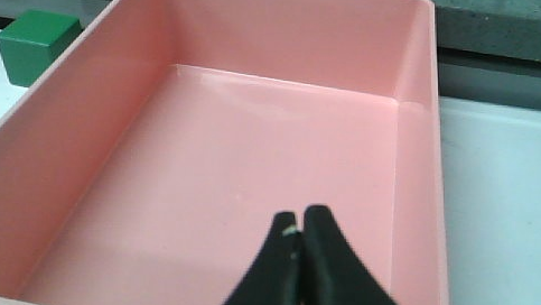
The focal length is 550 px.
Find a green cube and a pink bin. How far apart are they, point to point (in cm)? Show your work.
Green cube: at (34, 40), depth: about 45.8 cm
Pink bin: at (225, 99), depth: about 48.3 cm
Difference in the image plane: about 16.1 cm
Depth difference = 48.3 - 45.8 = 2.5 cm
Distance = sqrt(difference in the image plane^2 + depth difference^2) = sqrt(16.1^2 + 2.5^2) = 16.3 cm
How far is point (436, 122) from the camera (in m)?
0.329
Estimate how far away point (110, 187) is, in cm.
39.1
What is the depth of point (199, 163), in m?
0.417
